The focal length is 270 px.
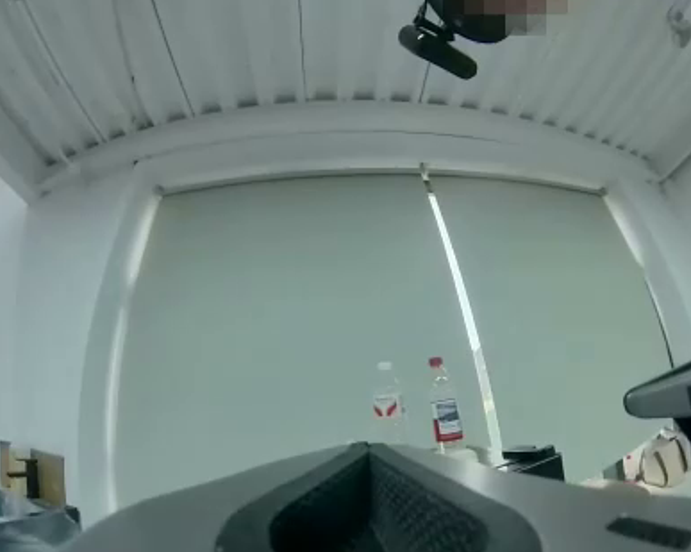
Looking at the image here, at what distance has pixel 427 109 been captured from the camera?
1646 mm

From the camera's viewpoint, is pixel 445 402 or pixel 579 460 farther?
pixel 579 460

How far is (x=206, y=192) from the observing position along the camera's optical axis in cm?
163.4

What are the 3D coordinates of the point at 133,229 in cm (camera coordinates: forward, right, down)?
(135.5, -121.7, -29.6)

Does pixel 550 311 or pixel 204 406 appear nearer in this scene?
pixel 204 406

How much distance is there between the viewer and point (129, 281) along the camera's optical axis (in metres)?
1.27

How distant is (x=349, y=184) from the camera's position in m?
1.66

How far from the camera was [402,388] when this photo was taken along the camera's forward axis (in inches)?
42.39

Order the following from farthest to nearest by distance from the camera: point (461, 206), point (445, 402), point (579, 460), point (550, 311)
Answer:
1. point (461, 206)
2. point (550, 311)
3. point (579, 460)
4. point (445, 402)

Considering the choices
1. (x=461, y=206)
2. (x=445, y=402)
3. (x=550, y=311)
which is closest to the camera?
(x=445, y=402)

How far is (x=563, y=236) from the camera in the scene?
60.39 inches

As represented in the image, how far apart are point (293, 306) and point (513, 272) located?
3.963 ft

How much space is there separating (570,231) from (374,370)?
1695 mm

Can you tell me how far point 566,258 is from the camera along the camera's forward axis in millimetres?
1446

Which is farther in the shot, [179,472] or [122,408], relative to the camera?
[122,408]

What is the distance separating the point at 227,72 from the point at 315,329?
5.075ft

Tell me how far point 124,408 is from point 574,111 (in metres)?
3.45

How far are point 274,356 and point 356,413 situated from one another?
1.426ft

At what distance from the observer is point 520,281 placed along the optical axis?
1.35m

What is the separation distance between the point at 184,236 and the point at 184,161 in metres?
0.51

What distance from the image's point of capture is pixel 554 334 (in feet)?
3.92

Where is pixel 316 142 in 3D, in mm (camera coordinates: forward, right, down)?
(1613, -179, -829)

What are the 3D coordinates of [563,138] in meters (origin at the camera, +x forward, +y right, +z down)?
(1.704, 1.698, -1.155)
